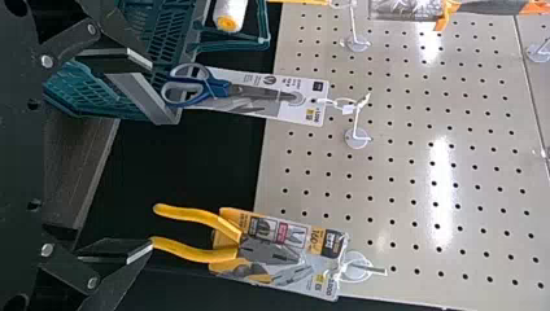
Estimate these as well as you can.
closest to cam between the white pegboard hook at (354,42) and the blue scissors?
The blue scissors sits closer.
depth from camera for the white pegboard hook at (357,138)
Depth: 0.408 m.
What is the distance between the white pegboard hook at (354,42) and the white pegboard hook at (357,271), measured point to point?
They're about 0.354 m apart.
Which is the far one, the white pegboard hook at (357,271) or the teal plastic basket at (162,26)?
The teal plastic basket.
